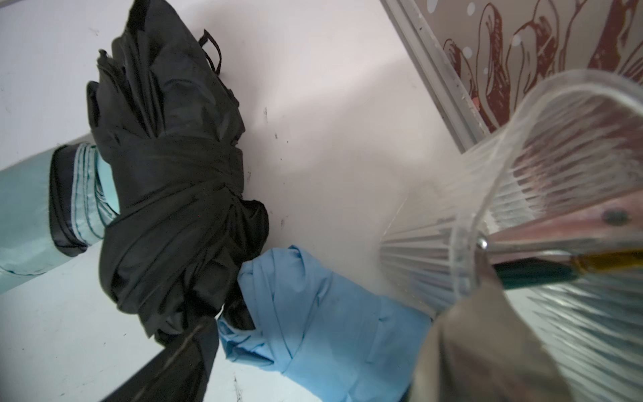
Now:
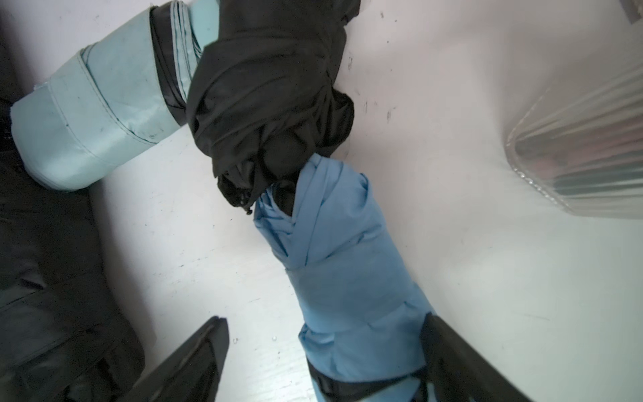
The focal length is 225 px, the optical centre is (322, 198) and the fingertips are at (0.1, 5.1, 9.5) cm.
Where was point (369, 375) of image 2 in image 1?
out of view
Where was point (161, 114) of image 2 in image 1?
[49, 253]
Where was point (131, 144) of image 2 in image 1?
[10, 280]
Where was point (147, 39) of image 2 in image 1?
[44, 182]
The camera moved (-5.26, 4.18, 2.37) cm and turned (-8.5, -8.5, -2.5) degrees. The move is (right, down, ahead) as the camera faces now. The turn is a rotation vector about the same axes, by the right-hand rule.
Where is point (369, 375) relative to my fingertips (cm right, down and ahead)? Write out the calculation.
Same point in image 1: out of view, so can't triangulate
Depth ≈ 9.2 cm
Right of the camera ≈ 1.9 cm
Down from the camera ≈ 6.7 cm
From the fingertips = (right, down, depth) - fingertips = (1.9, 6.7, 9.2) - (0.1, 5.1, 9.5) = (1.8, 1.6, -0.3) cm
Would closing now pinch that exact spot? maybe
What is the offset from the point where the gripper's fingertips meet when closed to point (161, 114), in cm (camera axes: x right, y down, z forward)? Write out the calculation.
Same point in image 1: (49, 253)
Lens distortion: small, but non-square pixels can throw off triangulation
Depth ≈ 14.1 cm
Right of the camera ≈ -10.1 cm
Down from the camera ≈ -4.9 cm
From the fingertips = (right, down, depth) - fingertips = (-10.1, -4.9, 14.1) - (0.1, 5.1, 9.5) = (-10.2, -10.0, 4.6) cm
Would closing now pinch that exact spot? no
